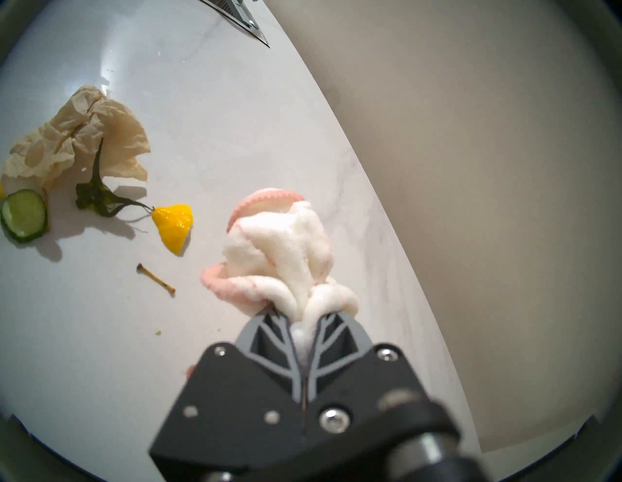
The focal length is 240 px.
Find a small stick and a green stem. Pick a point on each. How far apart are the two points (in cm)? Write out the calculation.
Small stick: pixel (155, 278), depth ~ 13.8 cm
Green stem: pixel (98, 199), depth ~ 12.1 cm
Gap in the image plane ~ 5.6 cm
Depth gap = 13.8 - 12.1 = 1.7 cm
Total distance = sqrt(gap in the image plane**2 + depth gap**2) = sqrt(5.6**2 + 1.7**2) = 5.9 cm
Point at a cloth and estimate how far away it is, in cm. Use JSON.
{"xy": [280, 256], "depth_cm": 9.7}
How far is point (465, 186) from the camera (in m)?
0.72
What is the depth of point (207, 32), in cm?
33.6
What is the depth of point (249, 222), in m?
0.10
